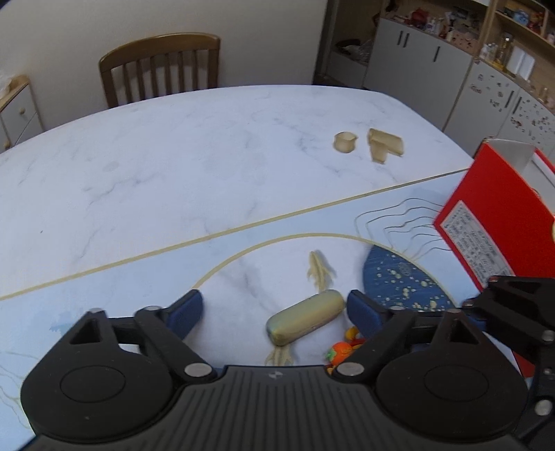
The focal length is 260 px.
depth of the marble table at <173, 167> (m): 0.249
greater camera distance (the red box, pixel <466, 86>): pixel <466, 86>
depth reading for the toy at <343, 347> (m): 0.140
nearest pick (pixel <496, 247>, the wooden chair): pixel <496, 247>
